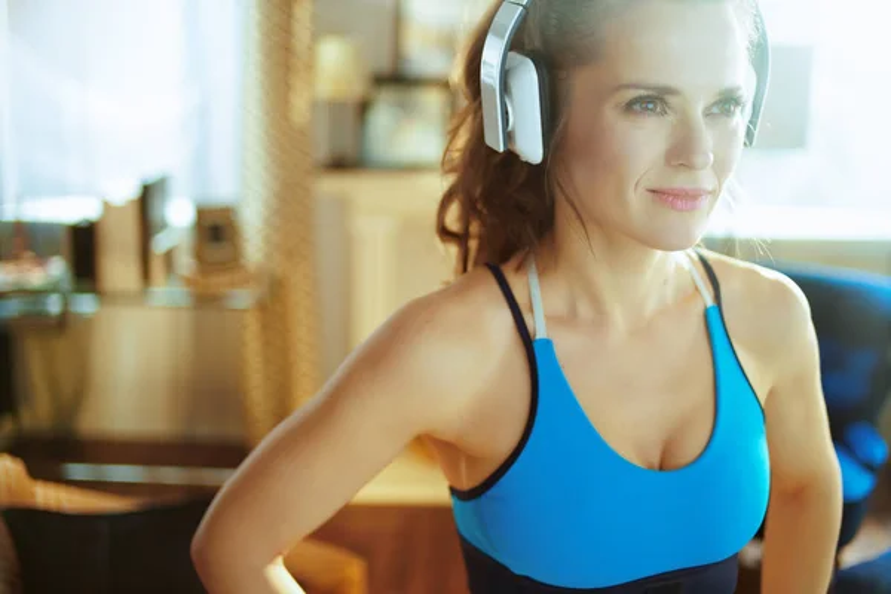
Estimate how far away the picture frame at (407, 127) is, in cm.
295.1
